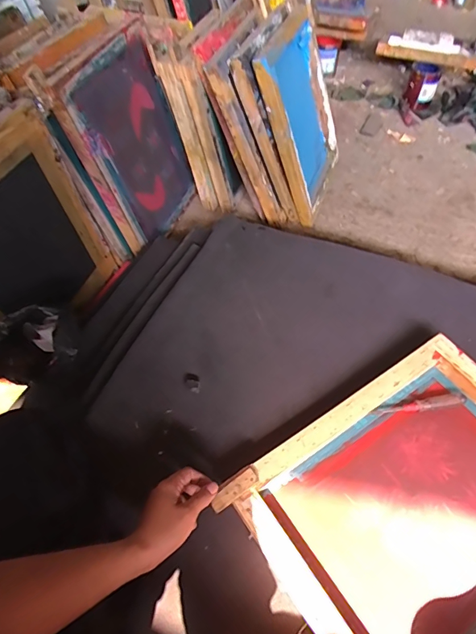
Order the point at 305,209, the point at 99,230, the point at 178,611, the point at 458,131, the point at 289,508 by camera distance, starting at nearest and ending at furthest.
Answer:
the point at 178,611 < the point at 289,508 < the point at 99,230 < the point at 305,209 < the point at 458,131

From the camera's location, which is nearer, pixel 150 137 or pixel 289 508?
pixel 289 508

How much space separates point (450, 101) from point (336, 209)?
0.713 metres

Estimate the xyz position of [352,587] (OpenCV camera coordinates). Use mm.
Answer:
(158, 376, 572)

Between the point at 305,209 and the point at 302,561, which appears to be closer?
the point at 302,561

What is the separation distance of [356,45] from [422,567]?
1908 mm

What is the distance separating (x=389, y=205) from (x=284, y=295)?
57.4 centimetres

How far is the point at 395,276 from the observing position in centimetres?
87.4

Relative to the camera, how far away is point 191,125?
1022 mm

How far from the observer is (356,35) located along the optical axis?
4.960 feet

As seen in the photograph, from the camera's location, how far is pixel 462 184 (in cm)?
128.7

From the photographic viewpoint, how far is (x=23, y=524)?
0.498 metres

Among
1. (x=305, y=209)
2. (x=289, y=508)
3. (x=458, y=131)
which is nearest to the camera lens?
(x=289, y=508)

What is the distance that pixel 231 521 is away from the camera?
0.616 m

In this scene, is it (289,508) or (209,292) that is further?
(209,292)

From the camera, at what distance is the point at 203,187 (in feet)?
3.776

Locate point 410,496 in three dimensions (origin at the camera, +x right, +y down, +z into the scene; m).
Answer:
(0.265, 0.277, 0.635)

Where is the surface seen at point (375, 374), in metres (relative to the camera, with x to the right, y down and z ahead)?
(0.236, 0.099, 0.710)

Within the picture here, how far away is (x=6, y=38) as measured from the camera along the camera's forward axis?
3.076 ft

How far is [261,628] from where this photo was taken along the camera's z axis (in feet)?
1.792

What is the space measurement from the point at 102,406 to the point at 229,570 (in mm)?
319

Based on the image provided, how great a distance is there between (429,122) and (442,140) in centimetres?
9.4

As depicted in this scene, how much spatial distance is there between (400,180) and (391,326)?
65.7 cm
